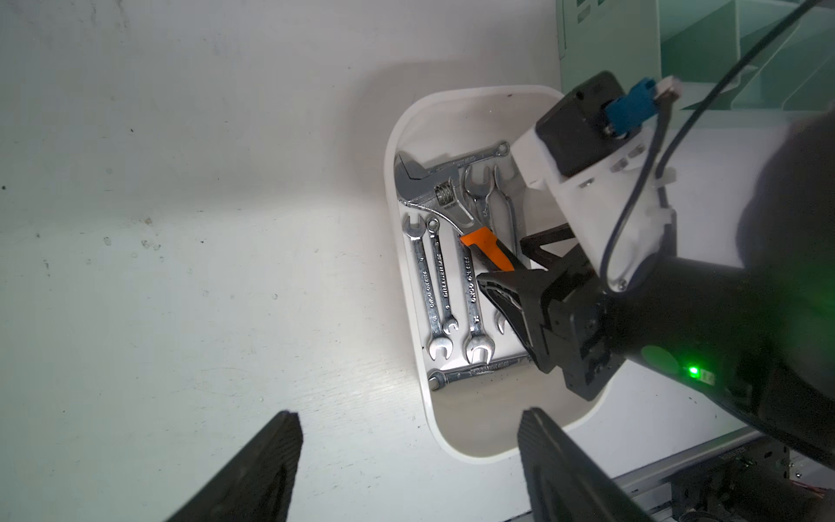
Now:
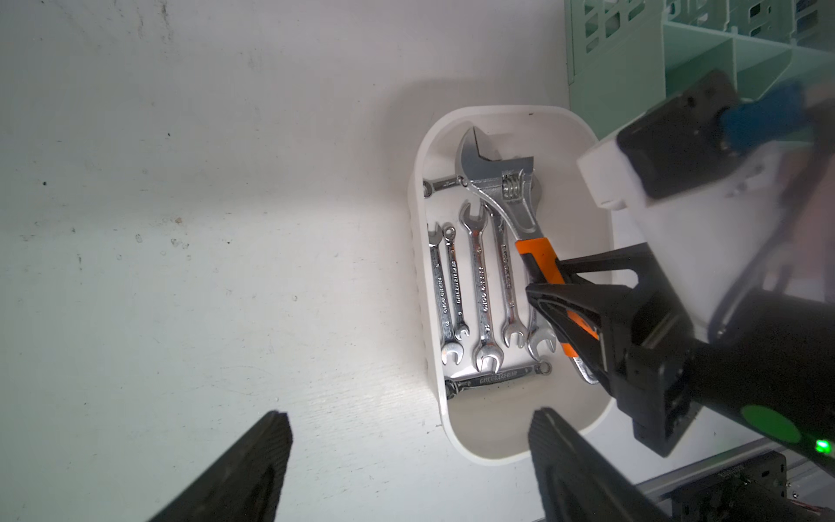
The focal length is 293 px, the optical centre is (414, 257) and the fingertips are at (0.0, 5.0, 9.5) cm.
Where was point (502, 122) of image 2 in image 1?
[480, 105]
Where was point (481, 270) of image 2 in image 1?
[467, 260]
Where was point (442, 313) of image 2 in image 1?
[429, 308]
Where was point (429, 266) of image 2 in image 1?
[409, 260]
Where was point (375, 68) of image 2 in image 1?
[347, 52]
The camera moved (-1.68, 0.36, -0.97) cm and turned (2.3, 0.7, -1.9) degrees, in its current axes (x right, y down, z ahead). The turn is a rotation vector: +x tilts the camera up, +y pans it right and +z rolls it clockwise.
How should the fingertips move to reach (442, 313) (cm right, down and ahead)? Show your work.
In image 1: (429, 308)
Lens distortion: small
With the camera's turn undone = (429, 308) rotated by (-2.3, -0.7, 1.9) degrees = (424, 321)
Shift in x = 424 - 442 = -18 px
Pixels from centre = 424 - 414 = 10 px
Depth = (focal length · move right - pixels from centre · move ahead) / shift = (293 · (-1.68) - 10 · (-0.97)) / (-18) = (-492.24 - (-9.7)) / (-18) = -482.54 / (-18) = 26.8 cm
Right of the camera ≈ 2.6 cm
Down from the camera ≈ 4.8 cm
From the fingertips = (right, down, depth) - fingertips = (2.6, 4.8, 26.8) - (0.0, 5.0, 9.5) = (2.6, -0.2, 17.3) cm
Between the fingers? no
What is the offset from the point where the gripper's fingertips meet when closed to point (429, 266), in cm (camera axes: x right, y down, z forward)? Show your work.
In image 1: (409, 260)
Lens distortion: small
With the camera's turn undone = (409, 260) rotated by (-2.3, -0.7, 1.9) degrees = (405, 272)
Shift in x = 405 - 429 = -24 px
Pixels from centre = 405 - 414 = -9 px
Depth = (focal length · move right - pixels from centre · move ahead) / shift = (293 · (-1.68) - (-9) · (-0.97)) / (-24) = (-492.24 - 8.73) / (-24) = -500.97 / (-24) = 20.9 cm
Right of the camera = (x - centre x) · depth / focal length = (429 - 414) · 20.9 / 293 = 1.1 cm
Down from the camera = (y - centre y) · depth / focal length = (266 - 257) · 20.9 / 293 = 0.6 cm
From the fingertips = (right, down, depth) - fingertips = (1.1, 0.6, 20.9) - (0.0, 5.0, 9.5) = (1.1, -4.4, 11.4) cm
Between the fingers? no
